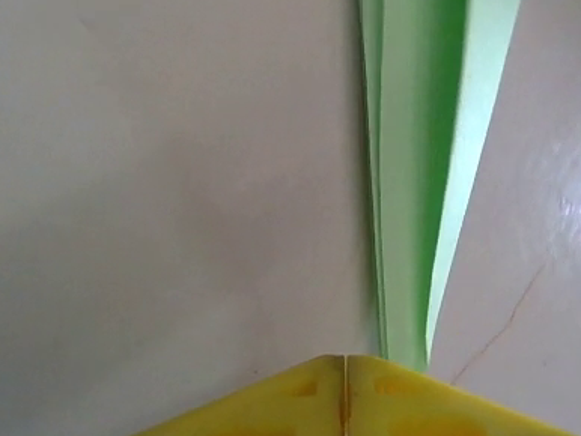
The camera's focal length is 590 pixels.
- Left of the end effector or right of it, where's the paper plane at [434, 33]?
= right
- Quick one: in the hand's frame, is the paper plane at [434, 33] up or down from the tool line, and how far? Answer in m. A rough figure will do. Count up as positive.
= 0.05
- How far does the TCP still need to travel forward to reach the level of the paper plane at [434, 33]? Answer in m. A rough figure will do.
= 0.04
